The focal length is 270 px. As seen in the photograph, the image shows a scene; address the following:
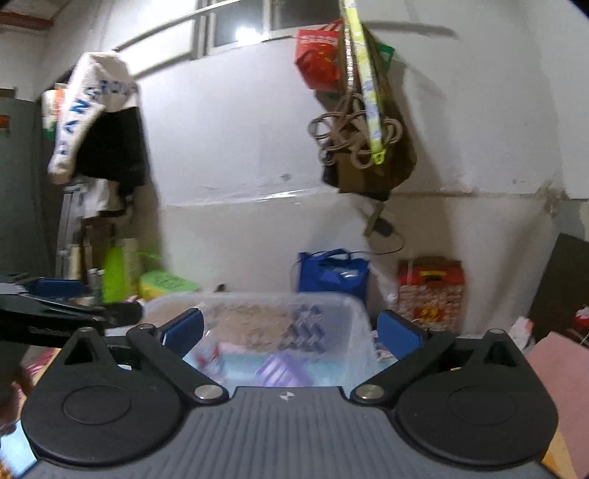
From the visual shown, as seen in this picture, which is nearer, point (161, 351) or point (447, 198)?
point (161, 351)

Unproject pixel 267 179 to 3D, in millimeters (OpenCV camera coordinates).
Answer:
(-91, -253, 1022)

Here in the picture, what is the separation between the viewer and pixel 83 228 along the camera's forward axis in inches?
49.96

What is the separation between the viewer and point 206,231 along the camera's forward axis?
112.5 cm

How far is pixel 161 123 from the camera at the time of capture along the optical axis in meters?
1.08

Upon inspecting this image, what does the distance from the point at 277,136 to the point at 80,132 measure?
755 mm

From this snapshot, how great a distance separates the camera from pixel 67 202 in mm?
1267

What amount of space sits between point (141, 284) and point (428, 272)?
1.17 meters

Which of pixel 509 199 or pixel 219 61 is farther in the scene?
pixel 219 61

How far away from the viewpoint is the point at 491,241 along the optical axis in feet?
2.79

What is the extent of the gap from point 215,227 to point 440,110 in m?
1.01

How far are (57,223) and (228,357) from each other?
7.246 ft

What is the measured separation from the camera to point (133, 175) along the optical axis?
1.03 m

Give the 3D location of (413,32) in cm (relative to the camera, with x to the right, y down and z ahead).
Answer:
(47.7, -83.4, 75.1)

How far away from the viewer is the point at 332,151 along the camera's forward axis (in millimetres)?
751

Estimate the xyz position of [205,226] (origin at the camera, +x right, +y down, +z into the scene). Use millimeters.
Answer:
(-363, -80, 1122)

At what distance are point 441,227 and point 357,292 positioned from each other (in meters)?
0.40

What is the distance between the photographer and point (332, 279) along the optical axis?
88.7 cm

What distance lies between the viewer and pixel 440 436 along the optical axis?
0.120ft

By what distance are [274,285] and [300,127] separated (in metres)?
0.63

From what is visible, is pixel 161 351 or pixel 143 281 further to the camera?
pixel 143 281
